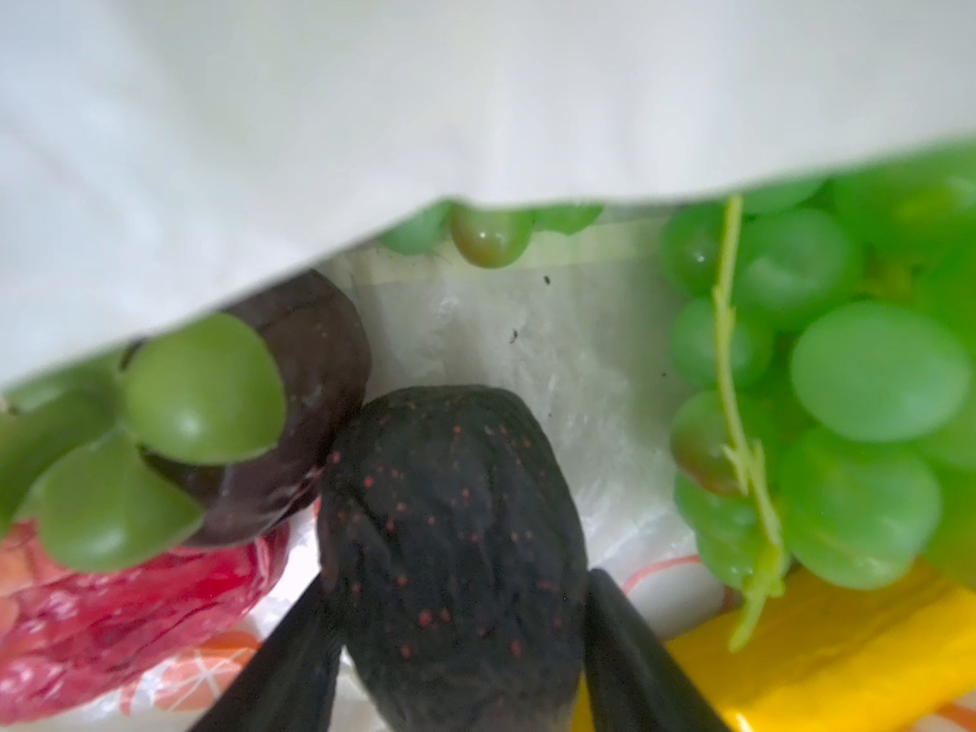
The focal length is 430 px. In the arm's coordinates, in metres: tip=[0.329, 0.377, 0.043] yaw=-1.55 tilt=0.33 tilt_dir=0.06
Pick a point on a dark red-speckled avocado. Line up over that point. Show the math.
Dark red-speckled avocado: pixel (451, 481)
Spot straight below the gripper: (470, 592)
Gap right in the image ≈ -0.003 m
Gap up in the image ≈ 0.031 m
Image right, in the arm's axes = (cos(yaw), sin(yaw)) = (cos(-1.55), sin(-1.55)) = (0.021, -1.000)
Image up, in the arm's axes = (-sin(yaw), cos(yaw)) = (1.000, 0.021)
Move = gap right × image right + gap up × image up = -0.003 × (0.021, -1.000) + 0.031 × (1.000, 0.021) = (0.031, 0.004) m
New position = tip + move = (0.329, 0.377) + (0.031, 0.004) = (0.360, 0.381) m
Distance to move = √(0.031² + 0.004²) = 0.031 m
Lined up to begin with (within 0.02 m)? 0.031 ≥ 0.02, so no
